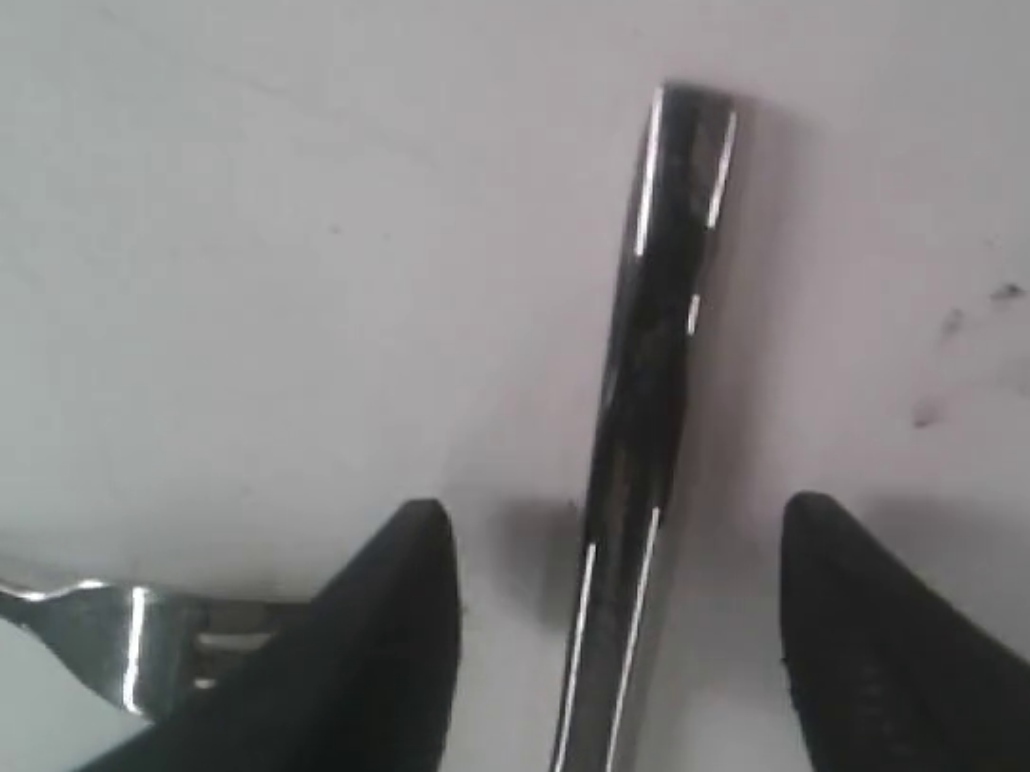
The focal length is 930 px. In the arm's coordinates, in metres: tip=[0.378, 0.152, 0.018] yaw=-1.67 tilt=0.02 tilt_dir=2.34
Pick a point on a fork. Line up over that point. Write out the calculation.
Fork: at (141, 643)
Spot straight below the gripper: (600, 562)
Error right in the picture ≈ -0.067 m
Error up in the picture ≈ -0.015 m
Picture right, in the arm's axes = (cos(yaw), sin(yaw)) = (cos(-1.67), sin(-1.67)) = (-0.099, -0.995)
Picture up, in the arm's axes = (-sin(yaw), cos(yaw)) = (0.995, -0.099)
Move = error right × picture right + error up × picture up = -0.067 × (-0.099, -0.995) + (-0.015) × (0.995, -0.099) = (-0.008, 0.068) m
New position = tip + move = (0.378, 0.152) + (-0.008, 0.068) = (0.370, 0.220) m
Distance to move = √((-0.008)² + 0.068²) = 0.068 m
Lined up already (within 0.02 m)? 0.068 ≥ 0.02, so no
